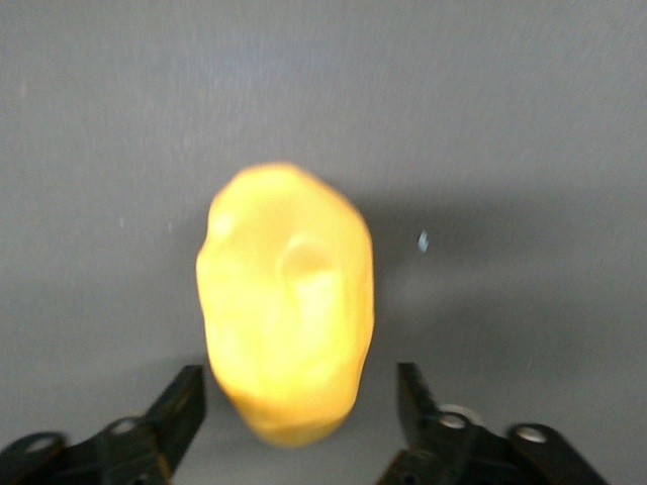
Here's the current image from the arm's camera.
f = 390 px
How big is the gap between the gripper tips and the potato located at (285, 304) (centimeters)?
7 centimeters away.
